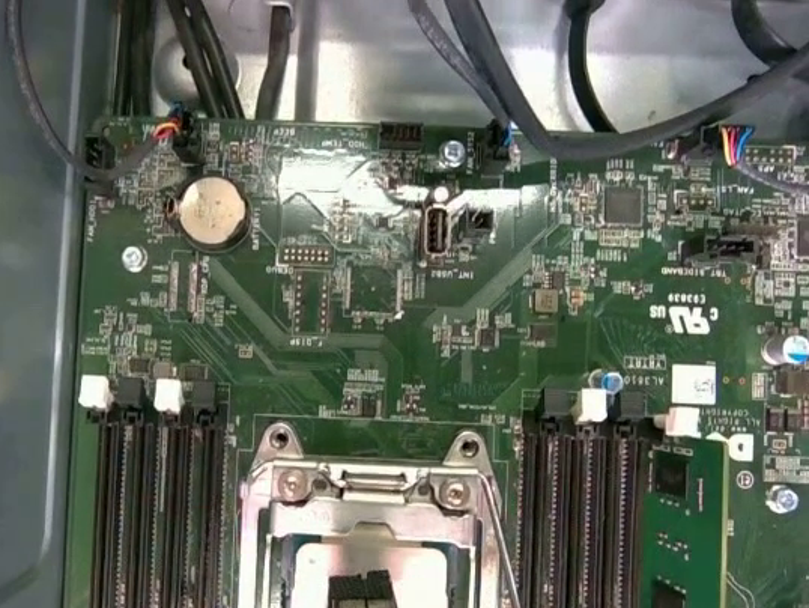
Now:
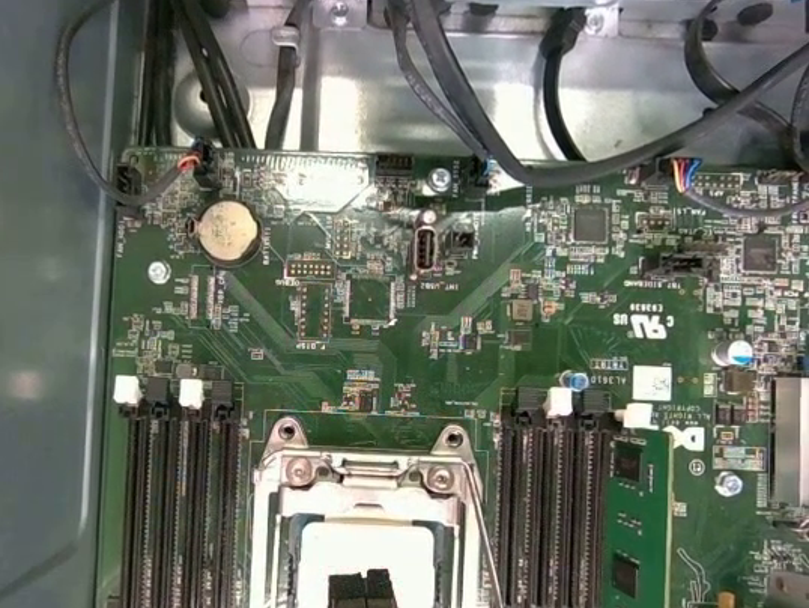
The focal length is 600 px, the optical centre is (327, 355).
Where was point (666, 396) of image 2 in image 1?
[710, 399]
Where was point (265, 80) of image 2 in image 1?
[256, 46]
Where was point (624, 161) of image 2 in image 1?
[664, 131]
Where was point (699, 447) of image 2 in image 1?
[748, 457]
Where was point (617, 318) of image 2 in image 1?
[653, 310]
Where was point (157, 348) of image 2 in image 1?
[132, 344]
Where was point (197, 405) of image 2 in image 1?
[176, 409]
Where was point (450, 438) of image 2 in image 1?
[464, 447]
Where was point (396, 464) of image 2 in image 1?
[403, 476]
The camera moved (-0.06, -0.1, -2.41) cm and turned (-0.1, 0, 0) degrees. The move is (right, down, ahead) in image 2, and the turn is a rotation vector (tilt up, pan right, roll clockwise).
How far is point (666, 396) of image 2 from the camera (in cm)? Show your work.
Same point in image 1: (710, 399)
Lens distortion: small
With the camera's turn undone = (710, 399) rotated by (0.1, 0, 0) degrees = (710, 398)
Shift in x = 710 - 666 = 44 px
Pixels from centre = 710 - 327 = 383 px
Depth = (focal length * move right - pixels from centre * move ahead) / shift = (600 * (-0.06) - 383 * (-2.41)) / 44 = (-36 - (-923.03)) / 44 = 887.03 / 44 = 20.2 cm
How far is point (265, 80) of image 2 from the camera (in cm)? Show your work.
Same point in image 1: (256, 46)
Lens distortion: small
With the camera's turn undone = (256, 46) rotated by (0.1, 0, 0) degrees = (256, 45)
Shift in y = 45 - 80 = -35 px
Pixels from centre = 45 - 355 = -310 px
Depth = (focal length * move down - pixels from centre * move ahead) / shift = (600 * (-0.1) - (-310) * (-2.41)) / (-35) = (-60 - 747.1) / (-35) = -807.1 / (-35) = 23.1 cm
